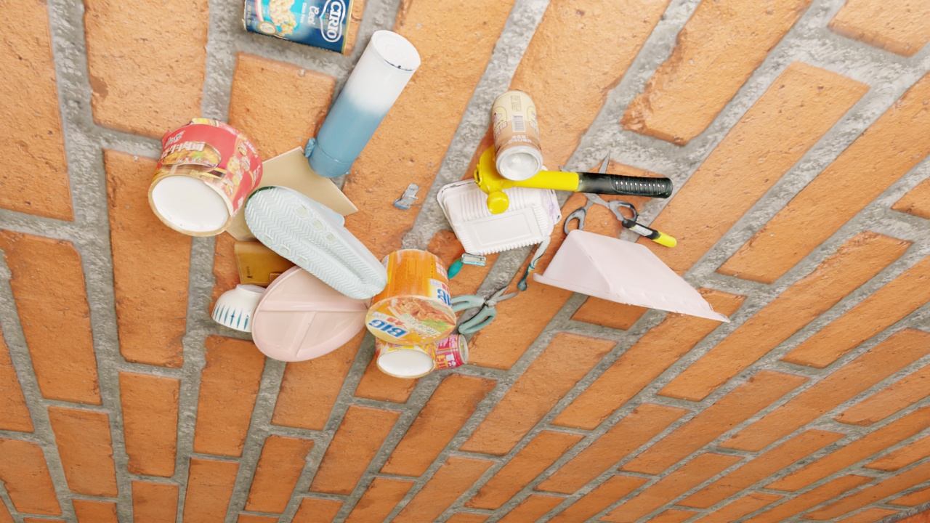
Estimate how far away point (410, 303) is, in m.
1.071
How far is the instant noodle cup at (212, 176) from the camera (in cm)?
90.4
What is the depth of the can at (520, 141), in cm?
85.2
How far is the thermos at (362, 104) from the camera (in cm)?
85.0
